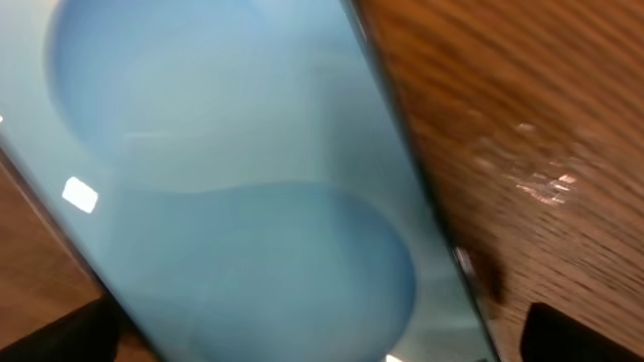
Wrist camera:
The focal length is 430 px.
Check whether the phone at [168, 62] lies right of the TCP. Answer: nope
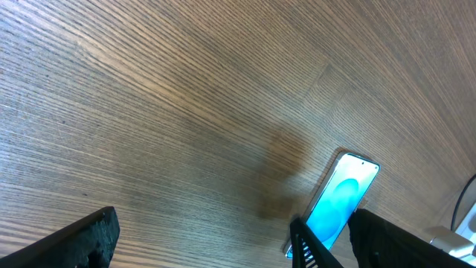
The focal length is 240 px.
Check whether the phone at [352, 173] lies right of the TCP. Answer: yep
